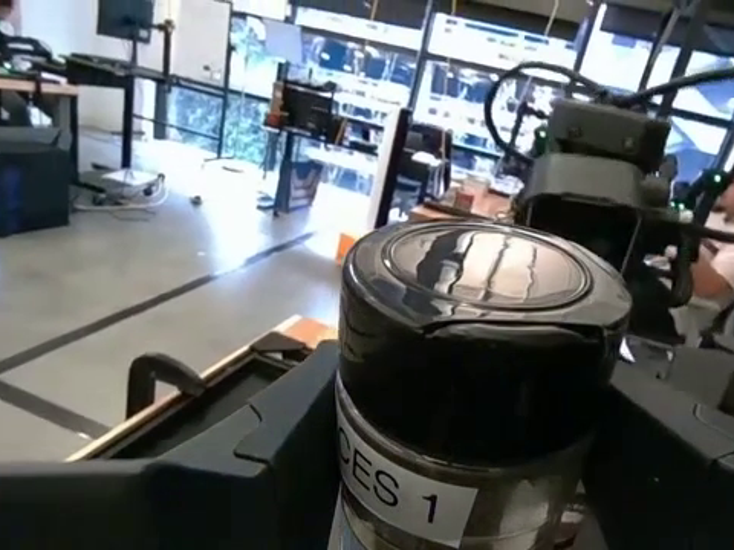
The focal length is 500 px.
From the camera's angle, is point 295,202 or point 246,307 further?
point 295,202

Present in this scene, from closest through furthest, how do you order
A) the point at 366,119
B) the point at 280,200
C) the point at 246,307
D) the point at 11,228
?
the point at 246,307, the point at 11,228, the point at 366,119, the point at 280,200

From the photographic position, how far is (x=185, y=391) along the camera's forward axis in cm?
59.3

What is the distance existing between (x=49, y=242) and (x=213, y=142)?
226.6 centimetres

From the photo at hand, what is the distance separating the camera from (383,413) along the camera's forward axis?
72 millimetres

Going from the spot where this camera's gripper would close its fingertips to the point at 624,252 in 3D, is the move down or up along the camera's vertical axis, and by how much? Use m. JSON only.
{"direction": "up", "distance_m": 0.030}

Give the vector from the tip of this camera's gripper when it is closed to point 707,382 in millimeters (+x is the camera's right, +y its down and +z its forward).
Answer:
(110, 21, 68)

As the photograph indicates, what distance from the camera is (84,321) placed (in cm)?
237.8

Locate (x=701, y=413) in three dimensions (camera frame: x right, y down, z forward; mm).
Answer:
(48, 20, 66)

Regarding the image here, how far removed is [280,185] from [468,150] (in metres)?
1.708

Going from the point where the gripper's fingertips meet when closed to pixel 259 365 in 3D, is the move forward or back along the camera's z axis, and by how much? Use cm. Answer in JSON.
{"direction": "forward", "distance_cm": 58.8}

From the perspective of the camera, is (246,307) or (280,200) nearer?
(246,307)

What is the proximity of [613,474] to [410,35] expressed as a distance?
4.869m

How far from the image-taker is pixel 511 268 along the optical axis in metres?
0.078

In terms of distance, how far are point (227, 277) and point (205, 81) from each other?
269.0cm

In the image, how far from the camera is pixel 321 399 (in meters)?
0.079

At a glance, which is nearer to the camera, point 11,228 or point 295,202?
point 11,228

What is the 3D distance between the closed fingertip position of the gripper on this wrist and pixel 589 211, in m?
0.133

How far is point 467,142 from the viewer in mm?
4320

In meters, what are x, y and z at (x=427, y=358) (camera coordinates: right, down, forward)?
(0.008, 0.011, 0.065)

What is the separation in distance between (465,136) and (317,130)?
4.401ft

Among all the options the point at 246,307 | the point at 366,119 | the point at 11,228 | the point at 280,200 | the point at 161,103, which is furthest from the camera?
the point at 161,103

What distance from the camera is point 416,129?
11.746 ft

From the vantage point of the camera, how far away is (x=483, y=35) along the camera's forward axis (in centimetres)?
425.1

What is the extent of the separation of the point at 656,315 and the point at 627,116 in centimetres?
9.9

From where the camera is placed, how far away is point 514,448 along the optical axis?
0.225 ft

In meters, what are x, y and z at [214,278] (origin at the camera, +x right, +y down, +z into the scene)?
(-0.911, 0.024, 3.069)
